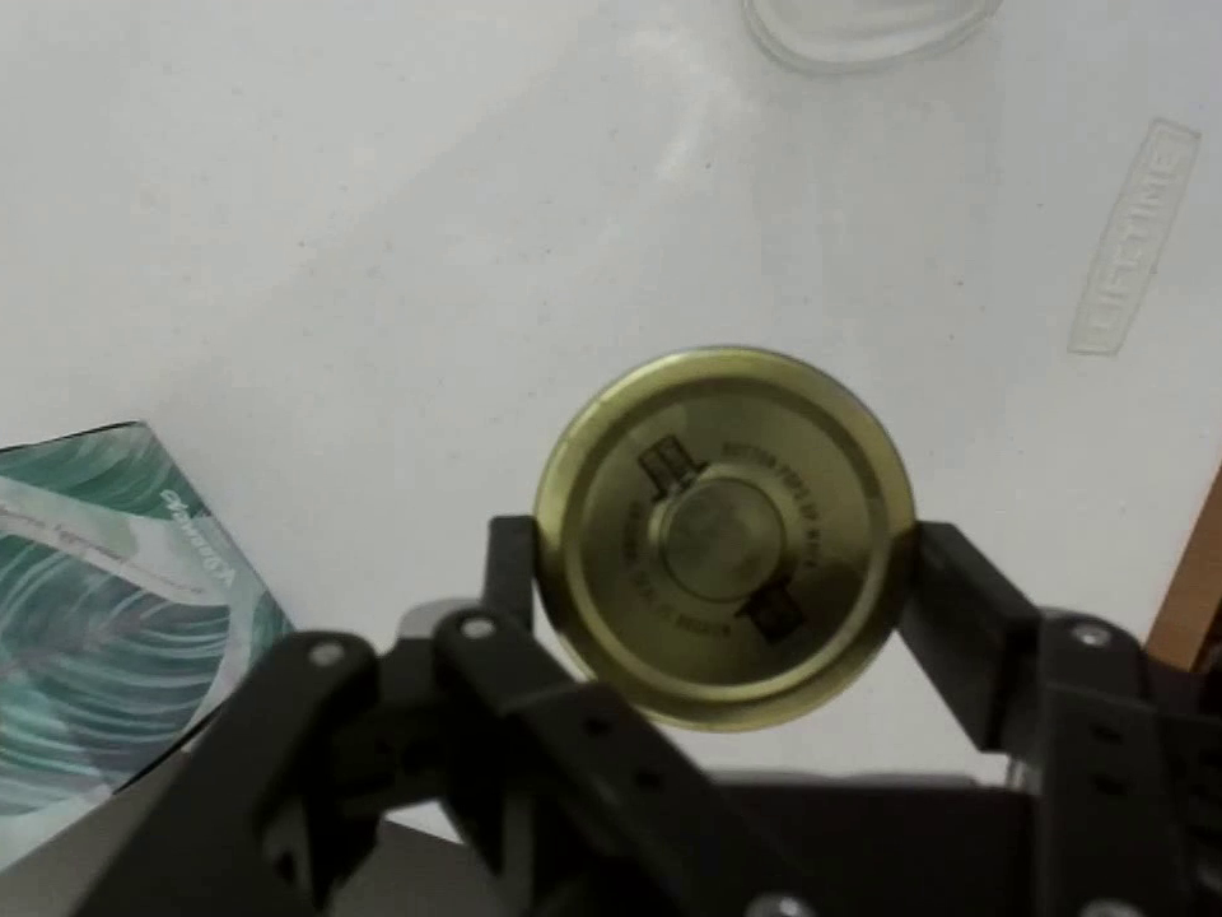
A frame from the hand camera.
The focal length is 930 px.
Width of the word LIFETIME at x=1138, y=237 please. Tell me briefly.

The word LIFETIME at x=1138, y=237: about 21 mm.

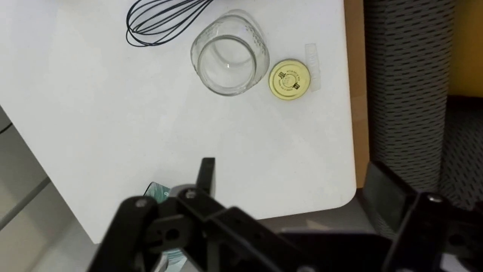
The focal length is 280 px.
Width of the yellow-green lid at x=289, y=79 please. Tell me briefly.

The yellow-green lid at x=289, y=79: about 66 mm.

